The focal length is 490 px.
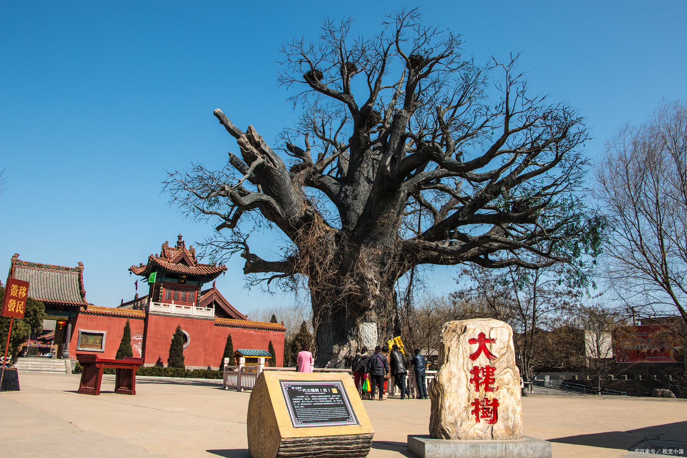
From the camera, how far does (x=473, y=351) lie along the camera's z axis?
16.9 feet

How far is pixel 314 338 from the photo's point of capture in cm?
1316

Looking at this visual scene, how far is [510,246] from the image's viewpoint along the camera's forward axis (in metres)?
13.2

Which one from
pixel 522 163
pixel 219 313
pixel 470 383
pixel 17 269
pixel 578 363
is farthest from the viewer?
pixel 219 313

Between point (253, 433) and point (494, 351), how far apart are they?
257 centimetres

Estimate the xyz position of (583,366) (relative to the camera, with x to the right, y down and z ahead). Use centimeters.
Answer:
(1099, 630, 2247)

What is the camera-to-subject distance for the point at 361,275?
12.3 m

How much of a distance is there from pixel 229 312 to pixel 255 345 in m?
4.76

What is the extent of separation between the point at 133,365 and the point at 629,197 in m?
15.0

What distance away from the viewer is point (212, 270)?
32.7m

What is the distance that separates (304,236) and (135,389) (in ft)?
17.0

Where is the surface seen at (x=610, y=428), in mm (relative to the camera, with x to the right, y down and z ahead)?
(3883, 2896, 7129)

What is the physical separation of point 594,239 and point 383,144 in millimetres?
6402

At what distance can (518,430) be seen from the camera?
4922 mm

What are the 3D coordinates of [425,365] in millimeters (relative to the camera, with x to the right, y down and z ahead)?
(2096, 3511, 12586)

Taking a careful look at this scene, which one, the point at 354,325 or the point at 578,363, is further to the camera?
the point at 578,363

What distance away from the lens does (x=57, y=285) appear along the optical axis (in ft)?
94.5

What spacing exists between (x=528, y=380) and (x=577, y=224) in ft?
27.7

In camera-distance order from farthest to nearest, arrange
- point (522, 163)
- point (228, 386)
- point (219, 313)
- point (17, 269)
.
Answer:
point (219, 313), point (17, 269), point (228, 386), point (522, 163)

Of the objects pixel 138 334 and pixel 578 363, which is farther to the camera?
pixel 138 334

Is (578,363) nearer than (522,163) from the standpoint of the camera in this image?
No

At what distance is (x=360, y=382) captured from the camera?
1145 centimetres

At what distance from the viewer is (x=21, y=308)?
9.64 metres
